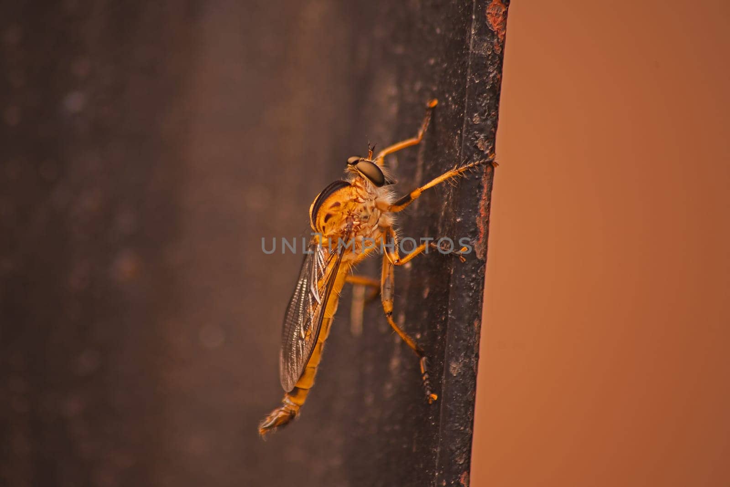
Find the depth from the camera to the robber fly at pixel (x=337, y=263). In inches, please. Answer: 2.1 in
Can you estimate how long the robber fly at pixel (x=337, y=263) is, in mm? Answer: 25 mm
